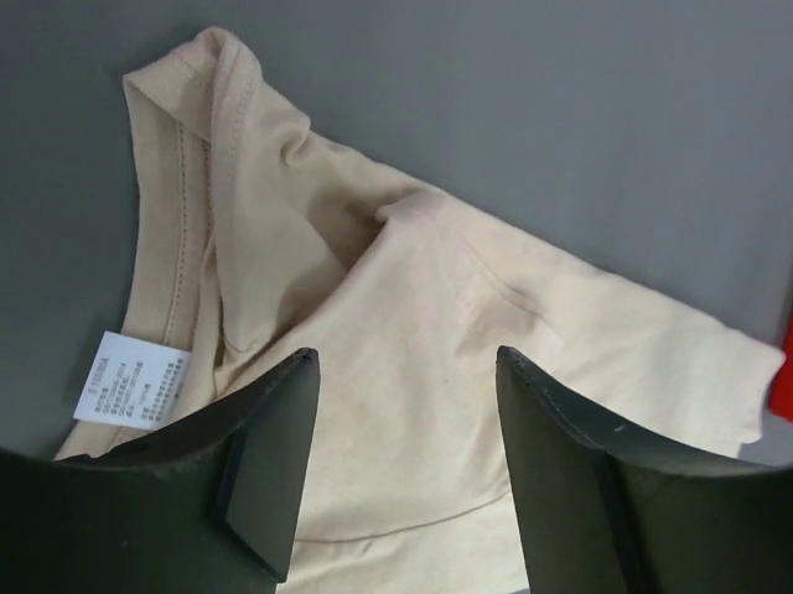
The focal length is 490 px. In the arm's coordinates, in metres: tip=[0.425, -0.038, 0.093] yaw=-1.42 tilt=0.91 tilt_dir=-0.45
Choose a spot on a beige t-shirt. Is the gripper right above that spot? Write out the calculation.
Beige t-shirt: pixel (285, 241)
Spot straight below the gripper: (332, 330)
Error right in the picture ≈ -0.015 m
Error up in the picture ≈ 0.035 m
Picture right, in the arm's axes = (cos(yaw), sin(yaw)) = (cos(-1.42), sin(-1.42)) = (0.150, -0.989)
Picture up, in the arm's axes = (-sin(yaw), cos(yaw)) = (0.989, 0.150)
Move = error right * picture right + error up * picture up = -0.015 * (0.150, -0.989) + 0.035 * (0.989, 0.150) = (0.032, 0.020) m
Goal = tip + move = (0.425, -0.038) + (0.032, 0.020) = (0.457, -0.018) m
Length of the move = sqrt(0.032^2 + 0.020^2) = 0.038 m
Lined up (within 0.02 m)? 0.038 >= 0.02, so no
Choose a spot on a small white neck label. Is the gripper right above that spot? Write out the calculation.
Small white neck label: pixel (133, 384)
Spot straight below the gripper: (332, 330)
Error right in the picture ≈ -0.069 m
Error up in the picture ≈ -0.013 m
Picture right, in the arm's axes = (cos(yaw), sin(yaw)) = (cos(-1.42), sin(-1.42)) = (0.150, -0.989)
Picture up, in the arm's axes = (-sin(yaw), cos(yaw)) = (0.989, 0.150)
Move = error right * picture right + error up * picture up = -0.069 * (0.150, -0.989) + (-0.013) * (0.989, 0.150) = (-0.023, 0.066) m
Goal = tip + move = (0.425, -0.038) + (-0.023, 0.066) = (0.402, 0.028) m
Length of the move = sqrt((-0.023)^2 + 0.066^2) = 0.070 m
Lined up (within 0.02 m)? 0.070 >= 0.02, so no
